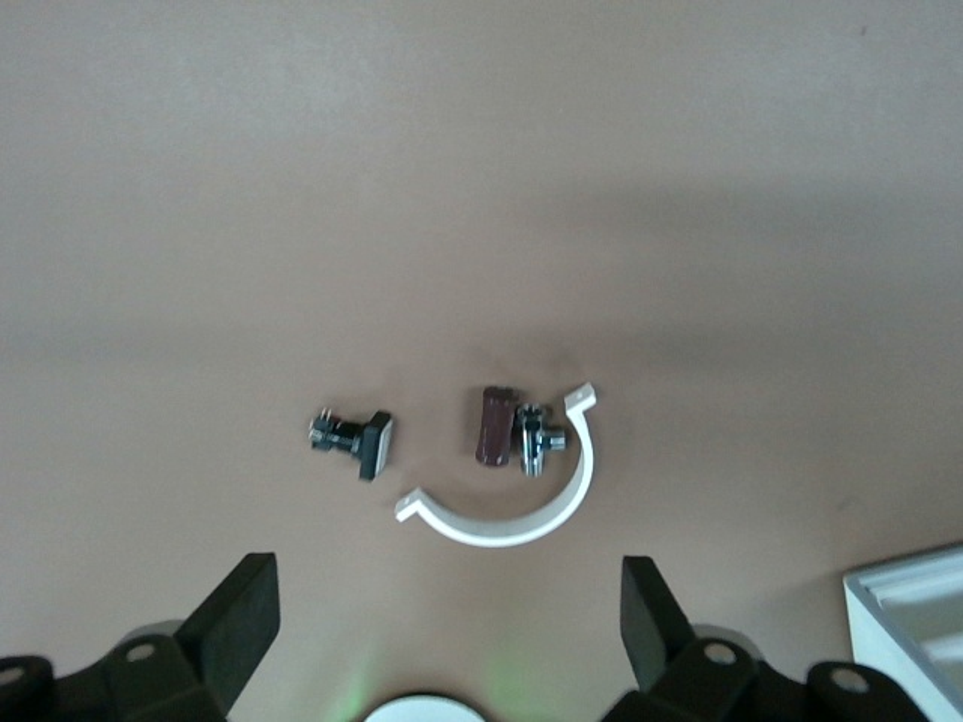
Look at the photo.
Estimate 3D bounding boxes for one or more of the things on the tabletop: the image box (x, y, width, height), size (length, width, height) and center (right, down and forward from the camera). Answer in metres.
brown cylinder: [475, 387, 46, 79], [0.061, 0.028, 0.026], [0.012, 0.052, 0.475] m
metal pipe fitting: [516, 405, 50, 72], [0.061, 0.036, 0.022], [0.048, 0.063, 0.481] m
white curved plastic part: [396, 384, 200, 164], [0.194, 0.098, 0.019], [0.032, 0.107, 0.499] m

